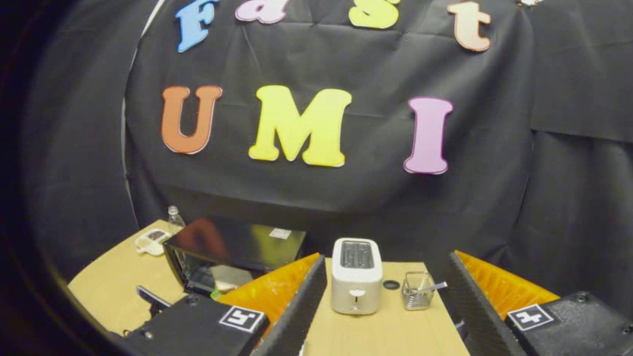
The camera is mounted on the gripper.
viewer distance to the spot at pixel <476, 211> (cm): 77.8
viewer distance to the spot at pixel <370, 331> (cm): 47.5
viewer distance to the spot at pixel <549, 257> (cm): 50.3
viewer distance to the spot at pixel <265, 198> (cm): 90.2
